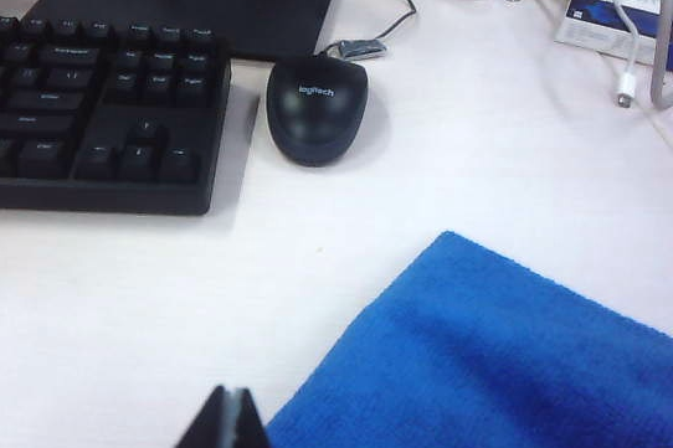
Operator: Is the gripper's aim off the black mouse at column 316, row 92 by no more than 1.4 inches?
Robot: no
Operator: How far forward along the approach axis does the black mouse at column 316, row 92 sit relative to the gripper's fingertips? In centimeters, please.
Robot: The fingertips would come level with the black mouse at column 316, row 92 after a forward move of 24 centimeters.
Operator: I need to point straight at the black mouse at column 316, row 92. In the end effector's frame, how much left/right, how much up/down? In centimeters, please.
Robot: In the gripper frame, pointing the fingers straight at the black mouse at column 316, row 92 calls for a shift of 2 centimeters to the right and 4 centimeters down.
